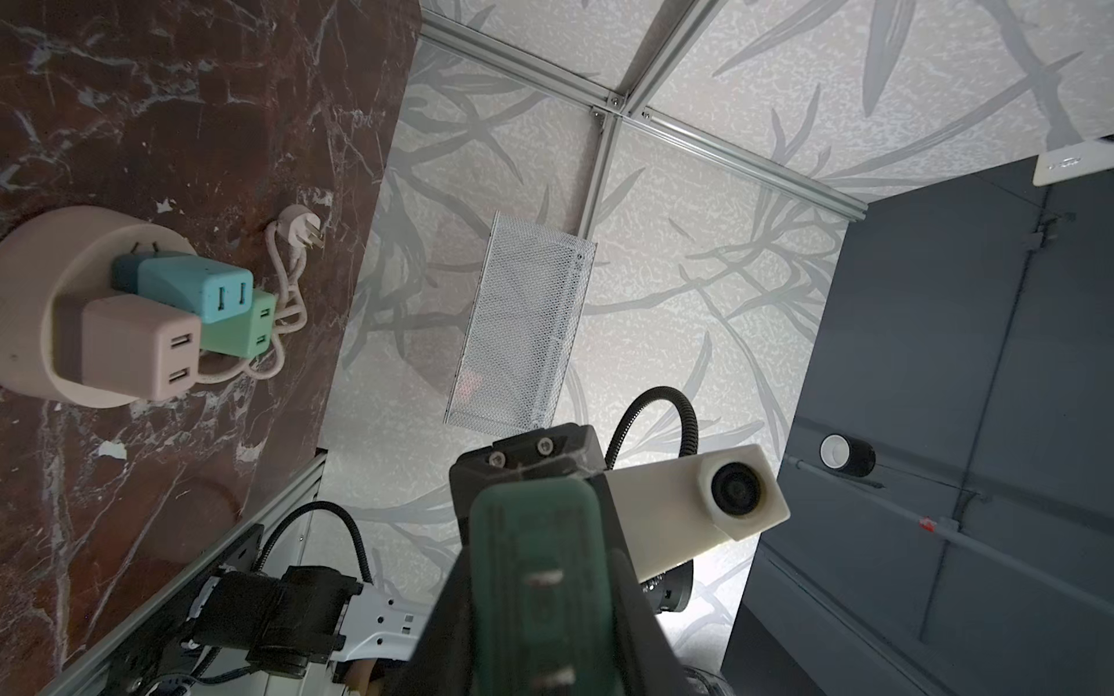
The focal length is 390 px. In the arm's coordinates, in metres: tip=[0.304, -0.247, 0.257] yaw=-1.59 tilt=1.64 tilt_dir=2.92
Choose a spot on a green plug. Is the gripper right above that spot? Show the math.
Green plug: at (543, 602)
Spot straight below the gripper: left of the image
Gap right in the image ~ 0.017 m
Gap up in the image ~ 0.012 m
Image right, in the arm's axes = (cos(yaw), sin(yaw)) = (cos(-1.59), sin(-1.59)) = (-0.019, -1.000)
Image up, in the arm's axes = (-sin(yaw), cos(yaw)) = (1.000, -0.019)
Move = gap right * image right + gap up * image up = 0.017 * (-0.019, -1.000) + 0.012 * (1.000, -0.019) = (0.012, -0.017) m
Target = tip + move = (0.304, -0.247) + (0.012, -0.017) = (0.316, -0.264) m
Distance to move = sqrt(0.012**2 + (-0.017)**2) = 0.021 m
Lined up (within 0.02 m)? 0.021 >= 0.02, so no
